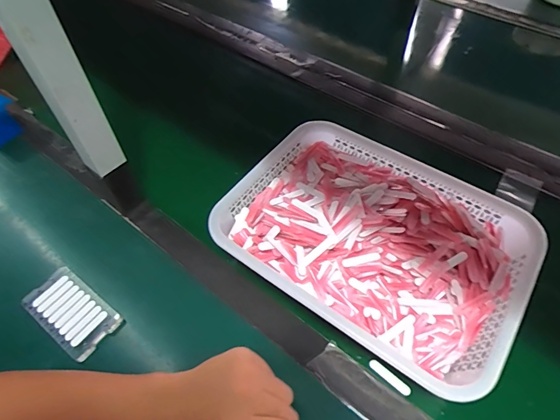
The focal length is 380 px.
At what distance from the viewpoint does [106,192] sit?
596 millimetres

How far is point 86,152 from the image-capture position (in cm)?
45.9

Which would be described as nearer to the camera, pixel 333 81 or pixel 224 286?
pixel 224 286

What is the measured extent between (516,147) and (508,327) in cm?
38.1

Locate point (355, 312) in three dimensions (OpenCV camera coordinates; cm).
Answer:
(8.8, 12.0, 43.9)

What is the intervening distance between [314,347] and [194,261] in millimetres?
201

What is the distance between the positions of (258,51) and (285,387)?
28.78 inches

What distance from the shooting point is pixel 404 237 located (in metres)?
0.481

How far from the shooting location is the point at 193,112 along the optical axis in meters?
1.026

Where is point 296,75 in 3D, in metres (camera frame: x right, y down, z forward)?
(0.033, -0.279, 0.781)

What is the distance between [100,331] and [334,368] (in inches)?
11.31

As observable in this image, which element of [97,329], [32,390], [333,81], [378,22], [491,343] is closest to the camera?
[32,390]

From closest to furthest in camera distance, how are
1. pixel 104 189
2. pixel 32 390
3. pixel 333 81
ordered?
pixel 32 390
pixel 104 189
pixel 333 81

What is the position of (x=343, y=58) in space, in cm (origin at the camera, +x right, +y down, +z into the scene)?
(23.3, -55.6, 137.8)

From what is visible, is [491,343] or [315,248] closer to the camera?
[491,343]

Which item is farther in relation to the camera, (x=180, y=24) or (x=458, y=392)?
(x=180, y=24)

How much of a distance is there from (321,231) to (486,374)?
0.229 m

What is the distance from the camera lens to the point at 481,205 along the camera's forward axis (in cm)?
49.8

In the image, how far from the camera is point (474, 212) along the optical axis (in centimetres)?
50.5

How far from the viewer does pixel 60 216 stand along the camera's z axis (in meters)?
0.604

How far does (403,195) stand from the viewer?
0.504m

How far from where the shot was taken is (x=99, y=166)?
1.580ft

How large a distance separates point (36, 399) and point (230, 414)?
20.4 centimetres
